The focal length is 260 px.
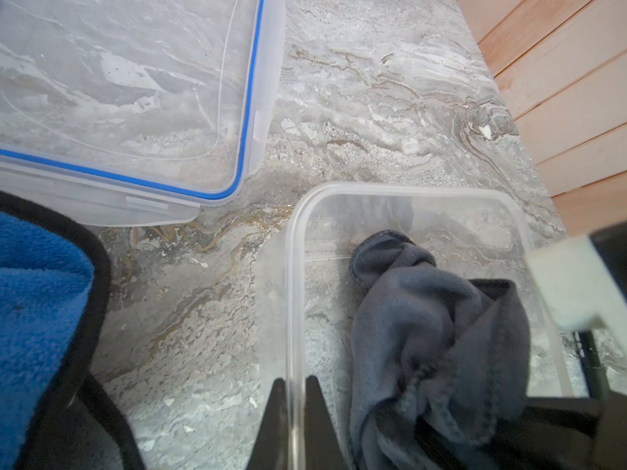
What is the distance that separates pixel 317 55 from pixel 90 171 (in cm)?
19.5

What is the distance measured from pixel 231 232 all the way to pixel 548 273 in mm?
156

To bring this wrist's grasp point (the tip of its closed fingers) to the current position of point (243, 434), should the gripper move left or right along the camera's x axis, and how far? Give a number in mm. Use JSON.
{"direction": "left", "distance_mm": 35}

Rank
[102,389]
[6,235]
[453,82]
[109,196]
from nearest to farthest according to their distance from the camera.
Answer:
[6,235] < [102,389] < [109,196] < [453,82]

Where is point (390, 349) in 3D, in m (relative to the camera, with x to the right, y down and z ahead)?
(0.042, 0.060, 0.148)

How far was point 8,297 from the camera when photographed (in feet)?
0.282

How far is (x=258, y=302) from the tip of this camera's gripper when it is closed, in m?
0.076

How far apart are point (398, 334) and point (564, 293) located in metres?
0.073

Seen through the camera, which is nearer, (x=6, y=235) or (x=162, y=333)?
(x=6, y=235)

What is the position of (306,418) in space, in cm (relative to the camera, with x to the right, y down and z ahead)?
(-0.2, 4.8, 7.2)

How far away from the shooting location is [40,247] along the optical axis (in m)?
0.102

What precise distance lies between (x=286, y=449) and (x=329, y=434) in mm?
12

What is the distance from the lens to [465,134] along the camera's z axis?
0.985 feet

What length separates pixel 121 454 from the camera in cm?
11.7

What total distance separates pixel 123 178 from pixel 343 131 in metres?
0.164

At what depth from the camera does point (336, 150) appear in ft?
0.715

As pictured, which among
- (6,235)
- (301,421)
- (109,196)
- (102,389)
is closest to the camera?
(301,421)

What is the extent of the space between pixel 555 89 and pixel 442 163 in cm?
23.8

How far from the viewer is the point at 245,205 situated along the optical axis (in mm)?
174

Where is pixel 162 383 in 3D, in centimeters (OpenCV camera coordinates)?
(-7.9, 7.3, 13.2)

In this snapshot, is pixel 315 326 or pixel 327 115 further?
pixel 327 115

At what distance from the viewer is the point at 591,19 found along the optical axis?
326 millimetres

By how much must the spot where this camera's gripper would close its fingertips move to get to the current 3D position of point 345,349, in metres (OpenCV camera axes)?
(0.026, 0.021, 0.085)

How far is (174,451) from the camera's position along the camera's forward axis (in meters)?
0.128

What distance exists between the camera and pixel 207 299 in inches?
5.94

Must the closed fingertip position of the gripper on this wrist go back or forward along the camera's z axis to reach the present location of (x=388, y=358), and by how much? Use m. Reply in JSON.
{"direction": "forward", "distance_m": 0.053}

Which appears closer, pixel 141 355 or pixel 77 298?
pixel 77 298
